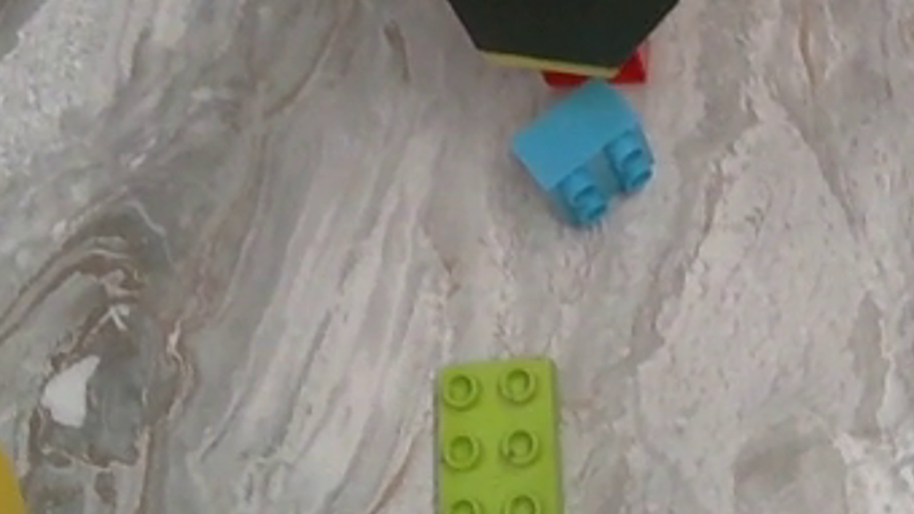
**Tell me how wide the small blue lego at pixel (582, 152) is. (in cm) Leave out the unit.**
3.1

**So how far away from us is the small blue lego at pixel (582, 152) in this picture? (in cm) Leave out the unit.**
28.4

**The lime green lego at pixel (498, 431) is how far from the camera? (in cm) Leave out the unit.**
27.9

